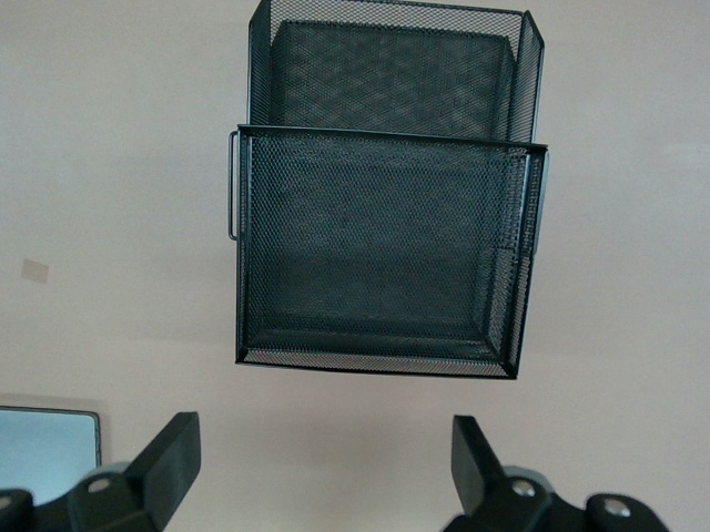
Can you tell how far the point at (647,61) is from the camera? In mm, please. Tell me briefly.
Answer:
The camera is separated from the point at (647,61) by 477 mm.
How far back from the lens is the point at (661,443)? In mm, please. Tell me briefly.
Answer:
The camera is separated from the point at (661,443) by 557 mm.
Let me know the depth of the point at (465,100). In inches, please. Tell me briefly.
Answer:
In camera coordinates, the point at (465,100) has a depth of 18.8 in.
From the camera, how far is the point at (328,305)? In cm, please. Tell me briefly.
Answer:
From the viewpoint of this photo, the point at (328,305) is 51.7 cm away.
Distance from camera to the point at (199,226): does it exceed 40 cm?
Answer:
yes
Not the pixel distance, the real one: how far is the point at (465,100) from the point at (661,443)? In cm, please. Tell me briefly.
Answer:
The distance of the point at (465,100) from the point at (661,443) is about 50.9 cm.
